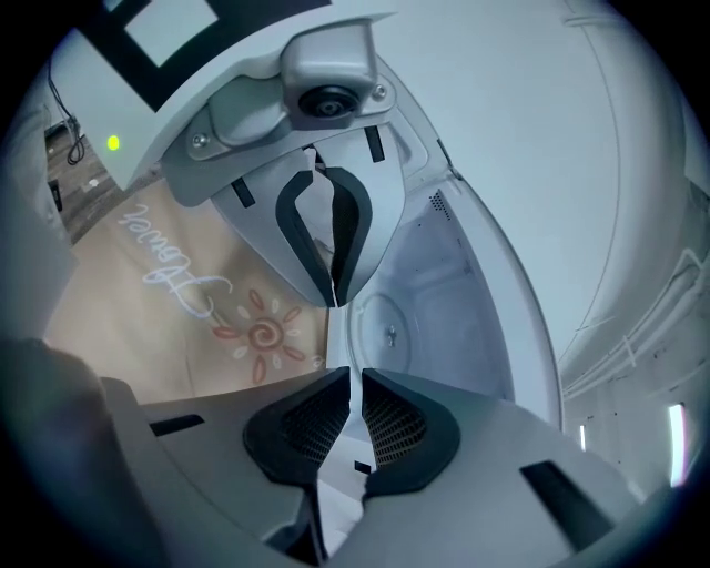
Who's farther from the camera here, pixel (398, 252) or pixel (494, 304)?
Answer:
pixel (398, 252)
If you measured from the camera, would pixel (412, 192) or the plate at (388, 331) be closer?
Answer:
pixel (412, 192)
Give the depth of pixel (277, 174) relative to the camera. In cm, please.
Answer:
7.4
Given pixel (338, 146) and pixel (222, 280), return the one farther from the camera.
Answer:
pixel (222, 280)
